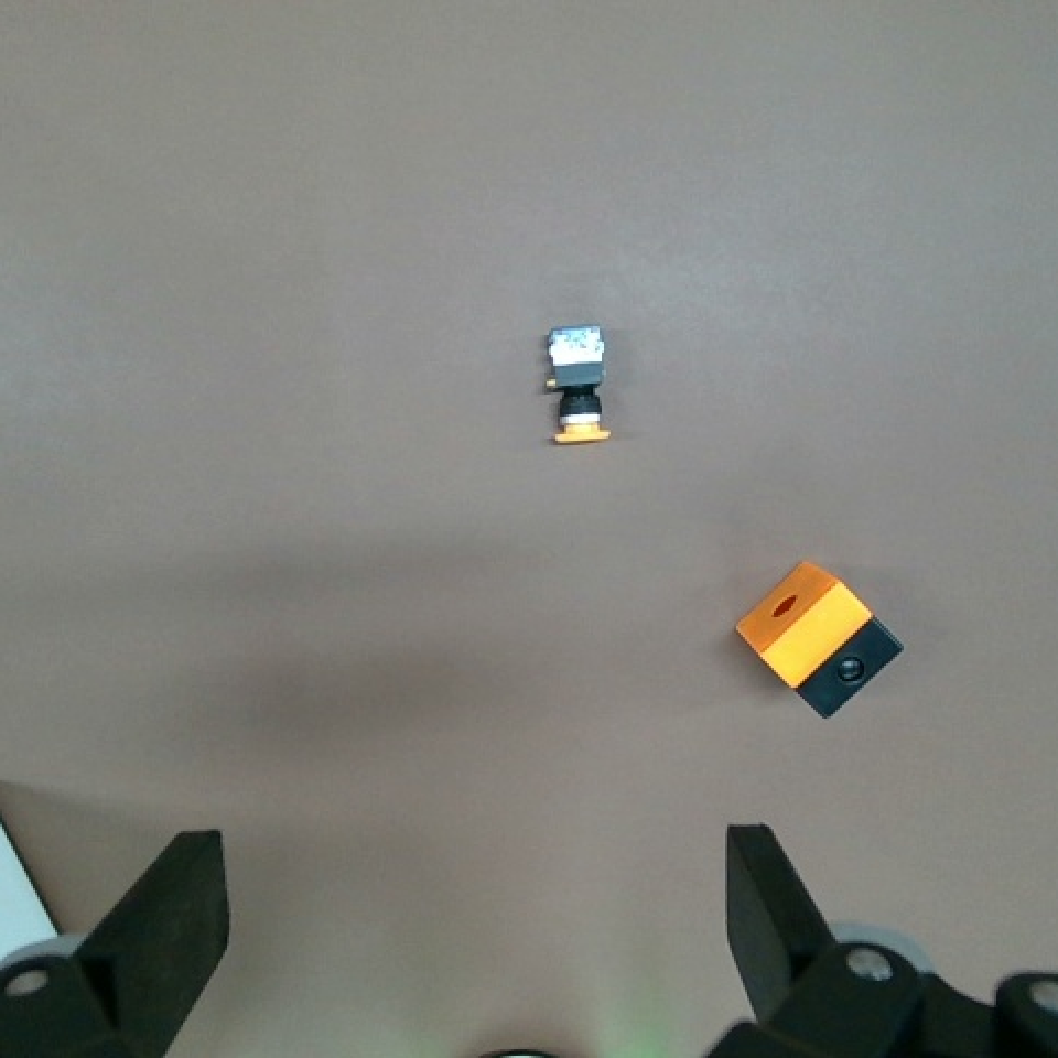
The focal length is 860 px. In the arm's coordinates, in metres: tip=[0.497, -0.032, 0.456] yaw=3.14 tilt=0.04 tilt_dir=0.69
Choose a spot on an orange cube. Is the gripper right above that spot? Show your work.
Orange cube: at (821, 638)
Going straight down, the gripper lands at: (528, 527)
Gap right in the image: about 0.190 m
Gap up in the image: about -0.066 m
Image right, in the arm's axes = (cos(yaw), sin(yaw)) = (cos(3.14), sin(3.14)) = (-1.000, 0.002)
Image up, in the arm's axes = (-sin(yaw), cos(yaw)) = (-0.002, -1.000)
Move = gap right * image right + gap up * image up = 0.190 * (-1.000, 0.002) + (-0.066) * (-0.002, -1.000) = (-0.190, 0.066) m
Goal = tip + move = (0.497, -0.032) + (-0.190, 0.066) = (0.307, 0.034) m
Length of the move = sqrt((-0.190)^2 + 0.066^2) = 0.201 m
Lined up (within 0.02 m)? 0.201 >= 0.02, so no
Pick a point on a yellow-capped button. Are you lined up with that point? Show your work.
Yellow-capped button: at (580, 389)
Going straight down, the gripper lands at: (528, 527)
Gap right in the image: about 0.037 m
Gap up in the image: about 0.098 m
Image right, in the arm's axes = (cos(yaw), sin(yaw)) = (cos(3.14), sin(3.14)) = (-1.000, 0.002)
Image up, in the arm's axes = (-sin(yaw), cos(yaw)) = (-0.002, -1.000)
Move = gap right * image right + gap up * image up = 0.037 * (-1.000, 0.002) + 0.098 * (-0.002, -1.000) = (-0.037, -0.098) m
Goal = tip + move = (0.497, -0.032) + (-0.037, -0.098) = (0.460, -0.130) m
Length of the move = sqrt((-0.037)^2 + (-0.098)^2) = 0.105 m
Lined up (within 0.02 m)? 0.105 >= 0.02, so no
